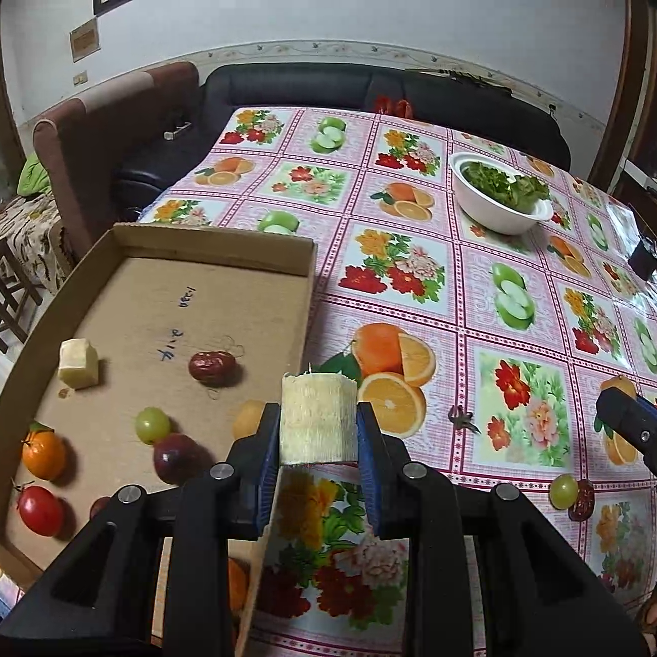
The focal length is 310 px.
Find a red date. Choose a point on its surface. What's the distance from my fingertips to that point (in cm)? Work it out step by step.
Where the fingertips would meet: at (316, 413), depth ≈ 13.1 cm
Red date: at (212, 367), depth ≈ 18.5 cm
Forward = object depth − fingertip depth = 18.5 − 13.1 = 5.4 cm
Right of the fingertips ≈ -6.5 cm
Down from the fingertips ≈ -1.2 cm
Straight-line distance = √(forward² + right² + down²) = √(5.4² + (-6.5)² + (-1.2)²) = 8.5 cm
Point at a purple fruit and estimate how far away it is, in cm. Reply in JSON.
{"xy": [175, 457], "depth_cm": 14.3}
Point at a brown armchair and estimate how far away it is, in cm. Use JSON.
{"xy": [99, 147], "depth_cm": 85.0}
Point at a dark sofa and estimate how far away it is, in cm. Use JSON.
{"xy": [324, 88], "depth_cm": 107.5}
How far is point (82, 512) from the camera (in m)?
0.13
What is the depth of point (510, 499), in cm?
6.2
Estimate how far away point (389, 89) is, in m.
1.02
